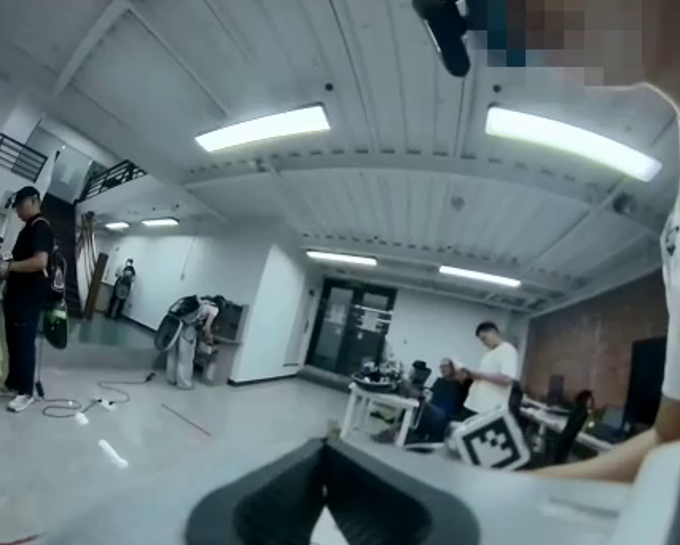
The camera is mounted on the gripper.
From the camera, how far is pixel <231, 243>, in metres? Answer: 4.237 metres
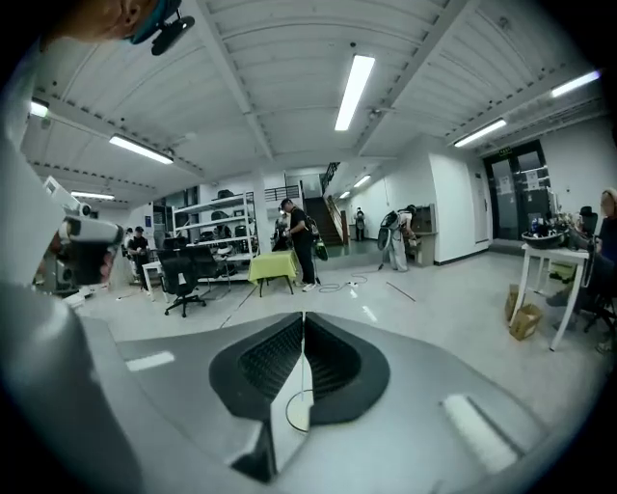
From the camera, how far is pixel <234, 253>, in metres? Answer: 3.437 metres
